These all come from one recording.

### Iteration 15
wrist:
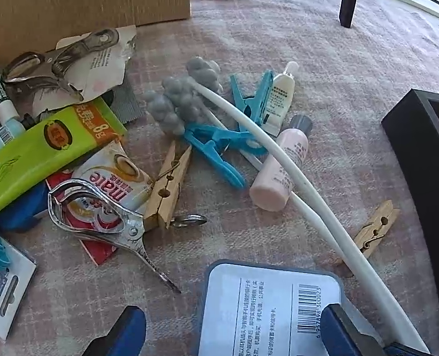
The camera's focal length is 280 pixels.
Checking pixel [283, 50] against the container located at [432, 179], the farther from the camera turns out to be pixel [283, 50].
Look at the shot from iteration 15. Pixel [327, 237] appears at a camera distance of 6in.

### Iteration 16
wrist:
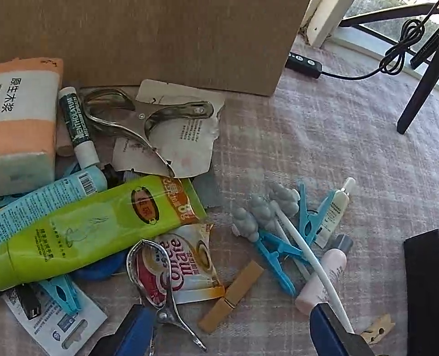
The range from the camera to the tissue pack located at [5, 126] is 5in.
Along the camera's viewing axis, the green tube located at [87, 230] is 6in out.
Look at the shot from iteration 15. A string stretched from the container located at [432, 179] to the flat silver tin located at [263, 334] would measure 6in.
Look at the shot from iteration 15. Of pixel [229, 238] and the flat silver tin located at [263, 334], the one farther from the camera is pixel [229, 238].
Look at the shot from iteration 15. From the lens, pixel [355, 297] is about 5in away.
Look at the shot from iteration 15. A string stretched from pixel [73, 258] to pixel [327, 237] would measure 6in.
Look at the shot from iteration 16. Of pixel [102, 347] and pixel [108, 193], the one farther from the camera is pixel [108, 193].
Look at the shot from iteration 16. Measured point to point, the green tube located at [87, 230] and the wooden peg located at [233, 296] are 4in apart.
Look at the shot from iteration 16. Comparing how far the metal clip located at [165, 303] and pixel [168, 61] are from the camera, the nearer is the metal clip located at [165, 303].
